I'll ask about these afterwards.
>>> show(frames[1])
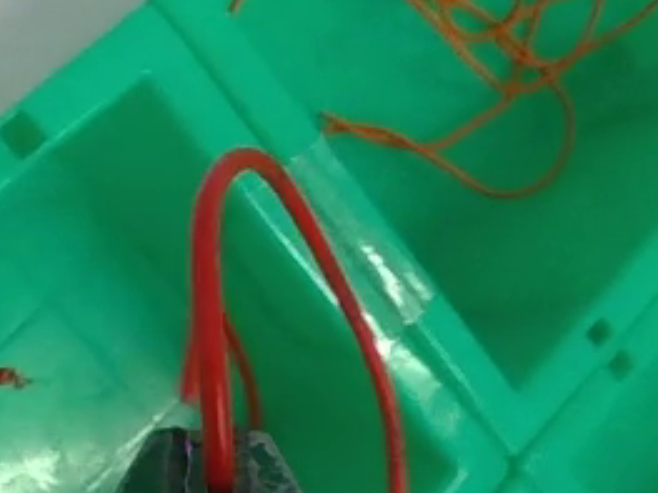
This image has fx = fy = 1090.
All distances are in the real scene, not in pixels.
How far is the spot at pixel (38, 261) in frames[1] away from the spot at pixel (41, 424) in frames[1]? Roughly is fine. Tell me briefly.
Estimated: 4 cm.

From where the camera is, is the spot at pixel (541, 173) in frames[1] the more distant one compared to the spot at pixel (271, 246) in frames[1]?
Yes.

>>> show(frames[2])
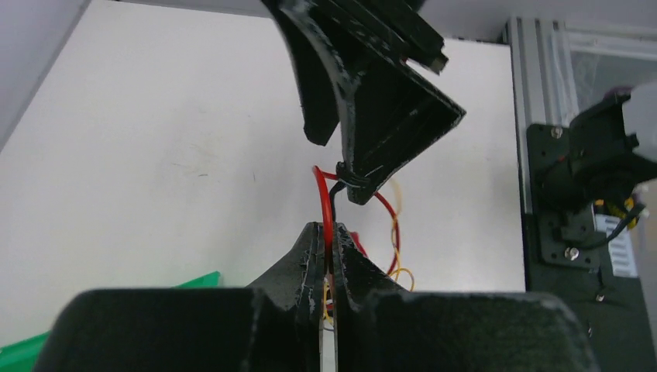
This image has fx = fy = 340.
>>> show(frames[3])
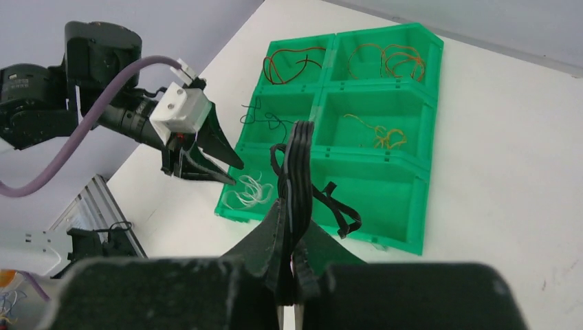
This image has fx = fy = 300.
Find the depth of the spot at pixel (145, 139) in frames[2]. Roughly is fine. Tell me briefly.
About 46 cm.

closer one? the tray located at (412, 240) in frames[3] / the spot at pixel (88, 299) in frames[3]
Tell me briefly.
Going with the spot at pixel (88, 299) in frames[3].

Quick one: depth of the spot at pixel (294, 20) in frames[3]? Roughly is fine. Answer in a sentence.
It's roughly 73 cm from the lens.

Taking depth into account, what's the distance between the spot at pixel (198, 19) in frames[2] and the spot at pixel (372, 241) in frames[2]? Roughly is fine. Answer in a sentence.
My estimate is 46 cm.

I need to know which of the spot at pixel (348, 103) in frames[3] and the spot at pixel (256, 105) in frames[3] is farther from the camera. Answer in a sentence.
I think the spot at pixel (256, 105) in frames[3].

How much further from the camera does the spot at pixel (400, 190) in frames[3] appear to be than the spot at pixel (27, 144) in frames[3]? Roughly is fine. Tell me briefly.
Approximately 15 cm.

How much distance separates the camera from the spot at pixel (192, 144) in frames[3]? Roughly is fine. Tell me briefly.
About 35 cm.

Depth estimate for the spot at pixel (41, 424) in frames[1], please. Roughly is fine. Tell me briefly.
26 cm.

